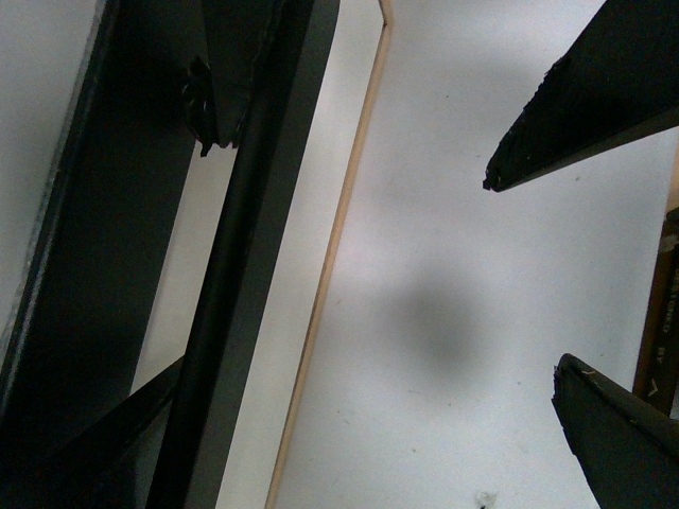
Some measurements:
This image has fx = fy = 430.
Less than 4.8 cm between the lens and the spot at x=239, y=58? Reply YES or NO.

NO.

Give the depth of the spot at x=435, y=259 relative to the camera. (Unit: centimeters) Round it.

Approximately 22 cm.

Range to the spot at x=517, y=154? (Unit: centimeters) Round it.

Approximately 11 cm.

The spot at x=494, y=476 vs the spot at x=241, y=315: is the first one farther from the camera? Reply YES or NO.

YES.

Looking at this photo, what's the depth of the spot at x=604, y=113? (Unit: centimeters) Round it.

Approximately 8 cm.

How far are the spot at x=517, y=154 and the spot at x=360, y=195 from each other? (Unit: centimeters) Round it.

Approximately 14 cm.

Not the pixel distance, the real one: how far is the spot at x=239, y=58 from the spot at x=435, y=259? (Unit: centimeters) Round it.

Approximately 17 cm.

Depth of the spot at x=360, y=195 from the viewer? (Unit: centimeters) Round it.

Approximately 24 cm.

